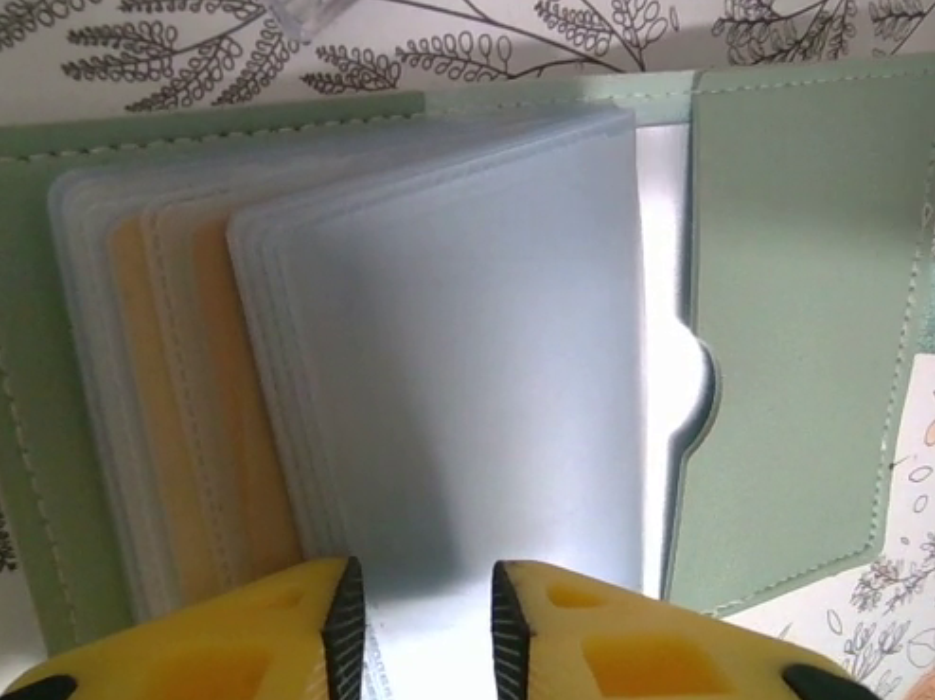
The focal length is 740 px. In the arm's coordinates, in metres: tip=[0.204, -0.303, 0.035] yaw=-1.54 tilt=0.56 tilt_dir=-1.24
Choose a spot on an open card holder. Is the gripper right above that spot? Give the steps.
Open card holder: pixel (807, 341)
Spot straight below the gripper: (404, 566)
Gap right in the picture ≈ 0.098 m
Gap up in the picture ≈ 0.011 m
Picture right, in the arm's axes = (cos(yaw), sin(yaw)) = (cos(-1.54), sin(-1.54)) = (0.031, -1.000)
Picture up, in the arm's axes = (-sin(yaw), cos(yaw)) = (1.000, 0.031)
Move = gap right × picture right + gap up × picture up = 0.098 × (0.031, -1.000) + 0.011 × (1.000, 0.031) = (0.014, -0.098) m
Goal = tip + move = (0.204, -0.303) + (0.014, -0.098) = (0.218, -0.401) m
Length of the move = √(0.014² + (-0.098)²) = 0.099 m
Lined up (within 0.02 m)? 0.099 ≥ 0.02, so no
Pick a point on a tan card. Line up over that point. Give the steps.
Tan card: pixel (163, 417)
Spot straight below the gripper: (404, 566)
Gap right in the picture ≈ -0.027 m
Gap up in the picture ≈ 0.026 m
Picture right, in the arm's axes = (cos(yaw), sin(yaw)) = (cos(-1.54), sin(-1.54)) = (0.031, -1.000)
Picture up, in the arm's axes = (-sin(yaw), cos(yaw)) = (1.000, 0.031)
Move = gap right × picture right + gap up × picture up = -0.027 × (0.031, -1.000) + 0.026 × (1.000, 0.031) = (0.025, 0.028) m
Goal = tip + move = (0.204, -0.303) + (0.025, 0.028) = (0.229, -0.275) m
Length of the move = √(0.025² + 0.028²) = 0.038 m
Lined up already (within 0.02 m)? 0.038 ≥ 0.02, so no
